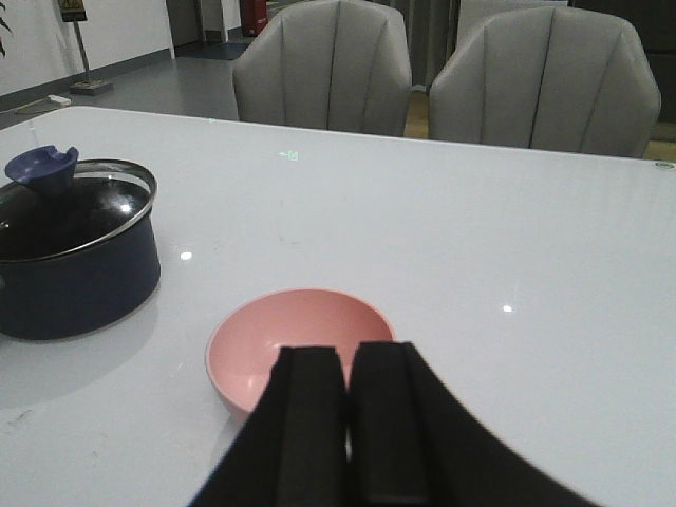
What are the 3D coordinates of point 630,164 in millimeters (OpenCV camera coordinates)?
(444, -116, 789)

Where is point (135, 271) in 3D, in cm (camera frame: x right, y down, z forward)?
(-18.1, 2.8, 47.5)

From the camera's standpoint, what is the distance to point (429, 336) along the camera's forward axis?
459 mm

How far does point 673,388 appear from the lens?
0.404 metres

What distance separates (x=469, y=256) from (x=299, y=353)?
0.491 meters

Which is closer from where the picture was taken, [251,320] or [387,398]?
[387,398]

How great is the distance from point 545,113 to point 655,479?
1.017 metres

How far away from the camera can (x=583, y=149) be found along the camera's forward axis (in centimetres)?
116.6

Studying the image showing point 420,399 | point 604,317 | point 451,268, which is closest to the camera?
point 420,399

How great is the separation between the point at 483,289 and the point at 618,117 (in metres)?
0.783

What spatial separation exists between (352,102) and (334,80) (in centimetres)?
8.3

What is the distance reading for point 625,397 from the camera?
0.397m

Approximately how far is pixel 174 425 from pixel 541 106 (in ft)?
3.652

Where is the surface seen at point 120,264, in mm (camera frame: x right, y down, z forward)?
(-186, 20, 454)

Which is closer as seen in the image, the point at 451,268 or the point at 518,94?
the point at 451,268

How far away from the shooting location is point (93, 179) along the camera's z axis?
517mm

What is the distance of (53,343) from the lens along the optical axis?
45.6 centimetres

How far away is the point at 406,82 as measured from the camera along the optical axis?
1224 mm

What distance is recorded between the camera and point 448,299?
504mm

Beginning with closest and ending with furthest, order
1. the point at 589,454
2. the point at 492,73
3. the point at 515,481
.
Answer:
the point at 515,481, the point at 589,454, the point at 492,73

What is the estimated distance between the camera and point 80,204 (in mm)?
466

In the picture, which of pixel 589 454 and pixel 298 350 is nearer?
pixel 298 350

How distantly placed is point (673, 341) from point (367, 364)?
1.483 ft
